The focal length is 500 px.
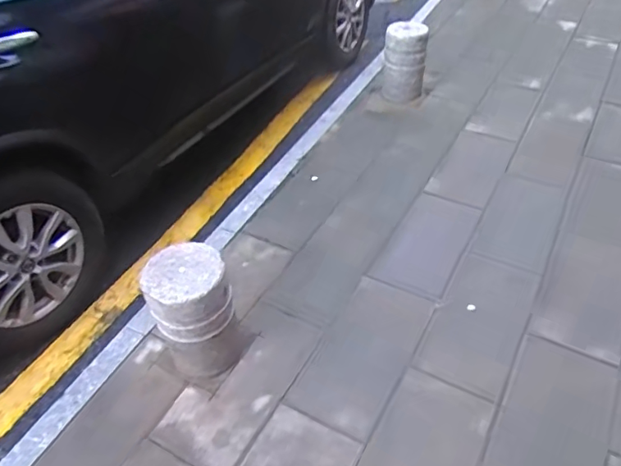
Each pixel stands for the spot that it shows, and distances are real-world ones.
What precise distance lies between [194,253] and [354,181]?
1092 millimetres

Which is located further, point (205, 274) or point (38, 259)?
point (38, 259)

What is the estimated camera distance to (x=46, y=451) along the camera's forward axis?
149.5 cm

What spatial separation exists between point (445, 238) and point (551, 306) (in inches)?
19.75

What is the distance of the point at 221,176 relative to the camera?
283.1 cm

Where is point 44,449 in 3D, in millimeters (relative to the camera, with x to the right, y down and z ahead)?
(-792, 644, 1502)

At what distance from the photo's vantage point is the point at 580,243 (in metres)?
1.995

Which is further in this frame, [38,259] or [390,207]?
[390,207]

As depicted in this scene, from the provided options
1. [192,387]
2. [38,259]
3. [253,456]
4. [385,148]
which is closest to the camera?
[253,456]

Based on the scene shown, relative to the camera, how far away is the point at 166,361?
1.724 meters

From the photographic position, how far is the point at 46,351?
1.939m

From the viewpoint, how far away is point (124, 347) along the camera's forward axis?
177.6cm

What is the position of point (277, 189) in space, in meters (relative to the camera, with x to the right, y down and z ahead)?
(-0.158, -0.207, 2.422)

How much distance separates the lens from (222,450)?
4.915 ft

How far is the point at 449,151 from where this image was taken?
2.587 m

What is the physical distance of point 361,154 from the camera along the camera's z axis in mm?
2577

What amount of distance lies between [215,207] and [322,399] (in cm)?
133.8

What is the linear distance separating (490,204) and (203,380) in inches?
56.04

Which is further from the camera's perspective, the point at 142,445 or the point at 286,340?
the point at 286,340

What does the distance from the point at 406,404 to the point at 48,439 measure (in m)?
1.093

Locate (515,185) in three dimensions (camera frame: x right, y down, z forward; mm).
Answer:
(946, -218, 2324)

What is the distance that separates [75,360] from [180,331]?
67.3 cm

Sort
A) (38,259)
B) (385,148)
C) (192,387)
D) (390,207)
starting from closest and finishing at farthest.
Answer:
(192,387)
(38,259)
(390,207)
(385,148)
